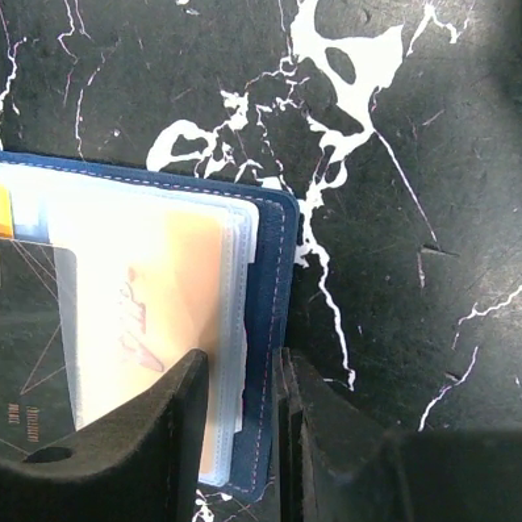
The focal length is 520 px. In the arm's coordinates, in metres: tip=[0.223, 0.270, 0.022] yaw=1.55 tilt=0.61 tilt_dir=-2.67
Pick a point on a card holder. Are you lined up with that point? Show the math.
Card holder: at (271, 271)
Going straight down, the gripper lands at: (241, 355)
Offset right in the picture: about 0.008 m
Offset up in the picture: about 0.025 m
Picture right, in the arm's axes = (cos(yaw), sin(yaw)) = (cos(1.55), sin(1.55)) = (0.021, 1.000)
Picture up, in the arm's axes = (-sin(yaw), cos(yaw)) = (-1.000, 0.021)
Move = offset right * picture right + offset up * picture up = 0.008 * (0.021, 1.000) + 0.025 * (-1.000, 0.021) = (-0.025, 0.009) m
Target = tip + move = (0.223, 0.270) + (-0.025, 0.009) = (0.198, 0.279) m
Distance to move = sqrt((-0.025)^2 + 0.009^2) = 0.027 m
Lined up (within 0.02 m)? 0.027 >= 0.02, so no
